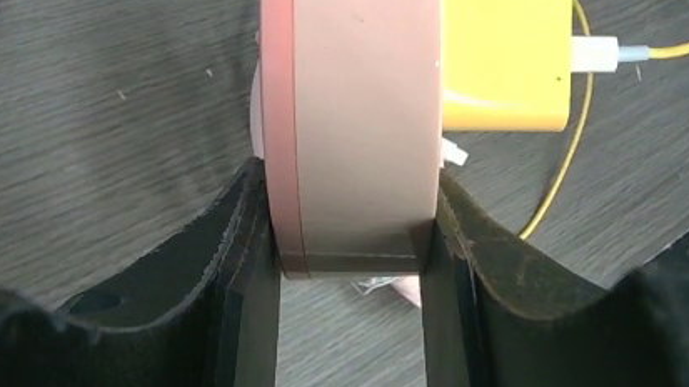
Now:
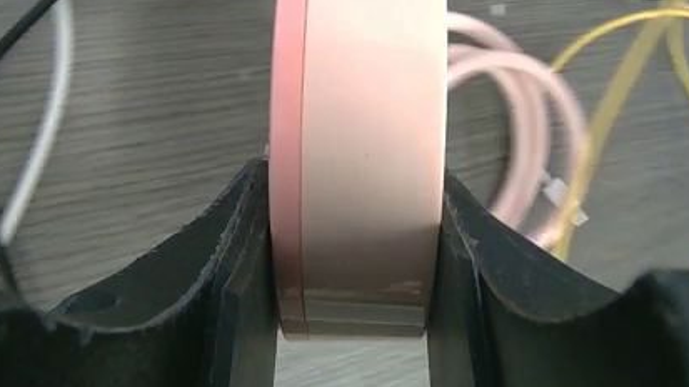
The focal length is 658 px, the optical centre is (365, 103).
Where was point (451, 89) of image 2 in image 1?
hidden
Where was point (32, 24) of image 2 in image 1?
out of view
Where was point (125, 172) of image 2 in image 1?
[29, 204]
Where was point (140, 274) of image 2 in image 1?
on the gripper
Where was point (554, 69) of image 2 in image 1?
hidden
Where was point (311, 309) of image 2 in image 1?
moved
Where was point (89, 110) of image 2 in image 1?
out of view
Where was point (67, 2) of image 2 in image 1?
out of view
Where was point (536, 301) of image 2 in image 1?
on the gripper
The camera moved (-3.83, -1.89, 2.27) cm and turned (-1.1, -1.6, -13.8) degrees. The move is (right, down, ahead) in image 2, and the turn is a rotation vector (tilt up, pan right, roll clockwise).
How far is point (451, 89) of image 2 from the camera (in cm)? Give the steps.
Match in image 1: hidden, so can't triangulate
Depth by eye ≈ 26.1 cm
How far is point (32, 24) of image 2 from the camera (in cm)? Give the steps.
Match in image 1: out of view, so can't triangulate
Depth by eye ≈ 19.1 cm
